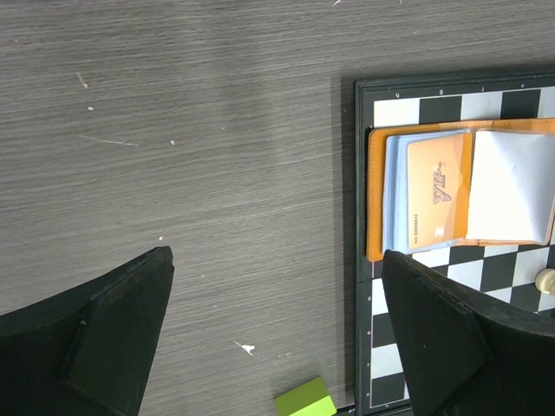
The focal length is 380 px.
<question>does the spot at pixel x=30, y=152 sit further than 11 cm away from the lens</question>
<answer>Yes</answer>
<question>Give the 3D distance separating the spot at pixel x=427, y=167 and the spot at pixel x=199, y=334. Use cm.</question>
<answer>Around 22.9 cm</answer>
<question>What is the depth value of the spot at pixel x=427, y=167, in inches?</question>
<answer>Around 10.9 in</answer>
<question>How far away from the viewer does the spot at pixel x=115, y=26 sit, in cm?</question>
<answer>Around 23.8 cm</answer>
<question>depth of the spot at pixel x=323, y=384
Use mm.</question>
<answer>Around 353 mm</answer>
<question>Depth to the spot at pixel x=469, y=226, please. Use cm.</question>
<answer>Around 30.0 cm</answer>
